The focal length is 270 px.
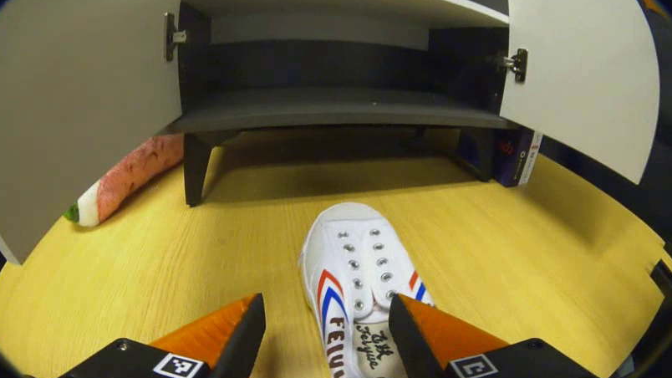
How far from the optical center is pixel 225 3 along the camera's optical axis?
258 millimetres

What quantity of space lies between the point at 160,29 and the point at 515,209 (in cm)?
51.1

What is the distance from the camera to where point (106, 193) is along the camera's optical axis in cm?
26.4

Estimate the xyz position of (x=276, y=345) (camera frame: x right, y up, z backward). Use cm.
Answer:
(-4.4, -13.6, -16.7)

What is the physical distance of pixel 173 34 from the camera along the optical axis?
184 mm

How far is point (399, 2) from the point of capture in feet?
0.894

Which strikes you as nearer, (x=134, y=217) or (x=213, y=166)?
(x=134, y=217)

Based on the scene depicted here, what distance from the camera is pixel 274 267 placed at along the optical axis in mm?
243

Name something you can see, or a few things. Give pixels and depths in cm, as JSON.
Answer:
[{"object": "white shoe", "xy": [361, 309], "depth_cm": 16.0}, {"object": "wooden floor", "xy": [169, 267], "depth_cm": 22.2}, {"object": "pink stuffed toy", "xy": [127, 171], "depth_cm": 29.6}, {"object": "dark bottom shelf", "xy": [336, 109], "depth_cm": 28.0}]

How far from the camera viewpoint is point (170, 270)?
21.9 centimetres

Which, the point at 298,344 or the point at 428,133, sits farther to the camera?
the point at 428,133

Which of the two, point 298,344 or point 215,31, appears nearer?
point 298,344

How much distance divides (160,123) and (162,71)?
0.190 ft

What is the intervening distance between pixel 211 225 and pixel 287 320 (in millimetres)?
164

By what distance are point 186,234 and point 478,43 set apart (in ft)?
1.801

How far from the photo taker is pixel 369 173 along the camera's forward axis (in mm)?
422

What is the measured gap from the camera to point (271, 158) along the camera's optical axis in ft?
1.488

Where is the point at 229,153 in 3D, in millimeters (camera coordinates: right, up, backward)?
(-198, 75, -464)
